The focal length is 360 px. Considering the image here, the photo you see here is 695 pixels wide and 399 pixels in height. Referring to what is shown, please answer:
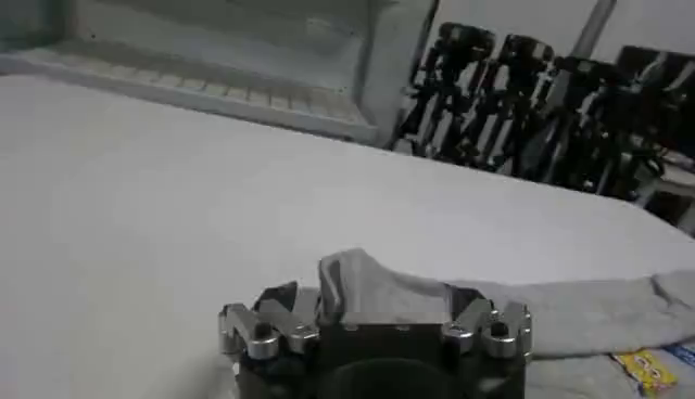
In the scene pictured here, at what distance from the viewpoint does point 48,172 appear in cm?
34.5

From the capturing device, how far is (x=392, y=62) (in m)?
0.991

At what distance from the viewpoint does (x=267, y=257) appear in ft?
1.043

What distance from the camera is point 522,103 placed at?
124.0 cm

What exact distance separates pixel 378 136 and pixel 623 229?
23.98 inches

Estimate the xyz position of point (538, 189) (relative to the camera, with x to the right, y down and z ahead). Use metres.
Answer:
(0.378, -0.030, 0.711)

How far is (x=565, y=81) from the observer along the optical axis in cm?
135.1

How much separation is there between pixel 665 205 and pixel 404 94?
136.8 cm

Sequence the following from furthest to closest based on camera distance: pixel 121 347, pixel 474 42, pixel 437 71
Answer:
1. pixel 437 71
2. pixel 474 42
3. pixel 121 347

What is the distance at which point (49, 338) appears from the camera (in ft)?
0.670

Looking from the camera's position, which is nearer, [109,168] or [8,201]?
[8,201]

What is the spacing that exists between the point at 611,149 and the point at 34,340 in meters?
1.734

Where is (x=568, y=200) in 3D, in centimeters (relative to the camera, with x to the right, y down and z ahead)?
(43.1, -0.9, 69.7)

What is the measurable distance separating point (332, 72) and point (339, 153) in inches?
31.61

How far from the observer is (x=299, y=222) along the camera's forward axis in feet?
1.252

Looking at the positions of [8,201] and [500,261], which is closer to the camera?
[8,201]

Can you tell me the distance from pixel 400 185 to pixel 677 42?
2.130 meters

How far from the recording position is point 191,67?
43.40 inches

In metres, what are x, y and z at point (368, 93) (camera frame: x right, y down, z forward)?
(0.065, -0.357, 1.155)

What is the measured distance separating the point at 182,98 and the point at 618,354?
0.967 metres

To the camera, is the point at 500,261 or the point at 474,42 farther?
the point at 474,42

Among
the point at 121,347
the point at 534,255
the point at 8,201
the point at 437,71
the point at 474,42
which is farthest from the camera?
the point at 437,71

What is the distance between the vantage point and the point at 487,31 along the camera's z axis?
1.012 meters
